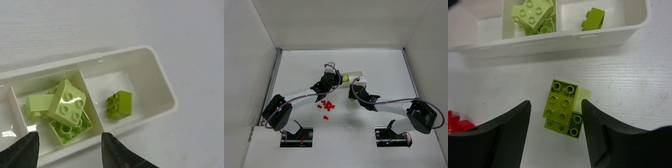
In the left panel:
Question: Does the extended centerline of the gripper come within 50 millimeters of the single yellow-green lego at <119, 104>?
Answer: no

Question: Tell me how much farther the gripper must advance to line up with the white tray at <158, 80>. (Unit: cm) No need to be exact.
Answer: about 15 centimeters

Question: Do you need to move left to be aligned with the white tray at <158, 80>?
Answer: no

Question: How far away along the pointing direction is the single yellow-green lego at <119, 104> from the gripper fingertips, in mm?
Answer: about 113 millimeters

